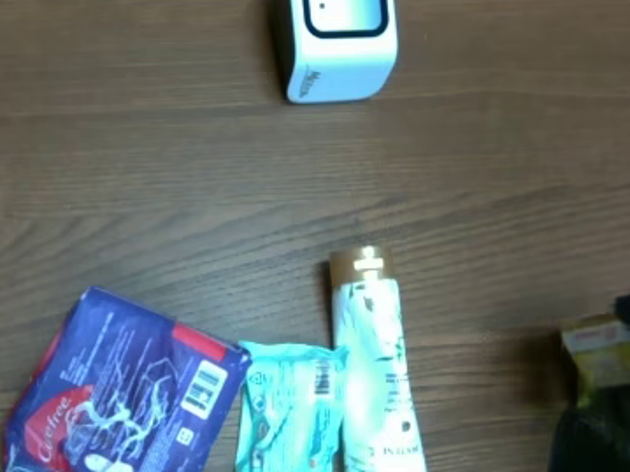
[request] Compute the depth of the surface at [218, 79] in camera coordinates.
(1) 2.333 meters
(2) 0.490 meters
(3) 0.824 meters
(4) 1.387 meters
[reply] (2) 0.490 meters
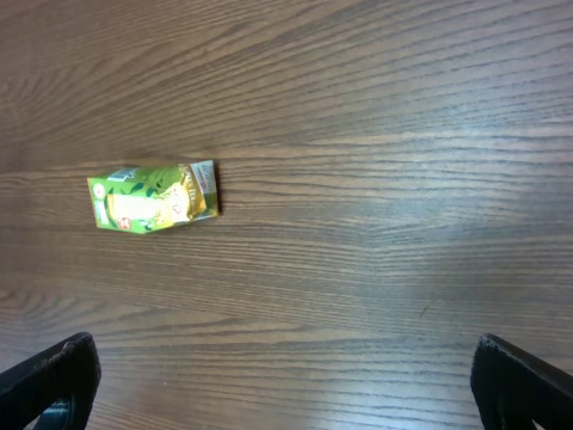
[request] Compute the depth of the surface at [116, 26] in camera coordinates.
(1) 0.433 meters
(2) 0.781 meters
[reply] (1) 0.433 meters
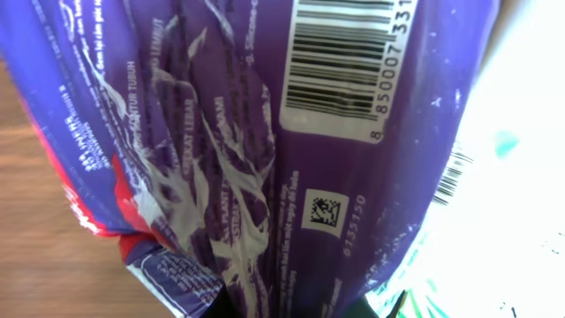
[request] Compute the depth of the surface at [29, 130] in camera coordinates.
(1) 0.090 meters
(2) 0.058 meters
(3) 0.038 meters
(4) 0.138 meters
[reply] (4) 0.138 meters
